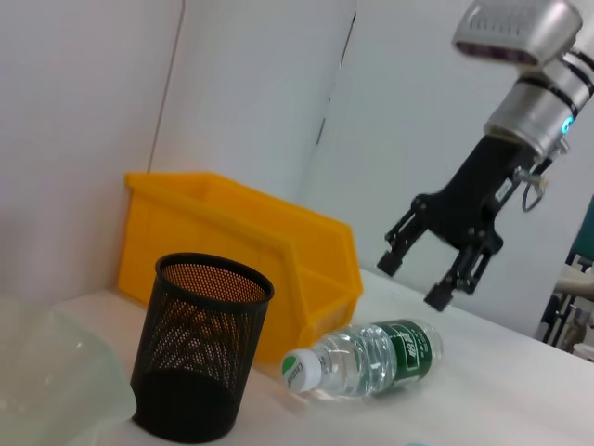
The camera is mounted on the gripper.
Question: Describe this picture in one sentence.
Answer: A robot arm with a black gripper hangs over a white surface holding a black mesh cup, a clear plastic bottle lying on its side and a yellow bin.

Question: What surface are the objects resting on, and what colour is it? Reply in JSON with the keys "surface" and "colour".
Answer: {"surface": "tabletop", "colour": "white"}

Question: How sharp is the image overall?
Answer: It is somewhat soft and slightly blurry, though the main objects are still easy to make out.

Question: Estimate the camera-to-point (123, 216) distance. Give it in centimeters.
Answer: ~54.1 cm

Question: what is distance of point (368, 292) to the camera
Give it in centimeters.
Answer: ~78.5 cm

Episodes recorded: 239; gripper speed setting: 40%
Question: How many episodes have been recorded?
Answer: 239 episodes

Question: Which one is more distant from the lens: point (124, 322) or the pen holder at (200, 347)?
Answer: point (124, 322)

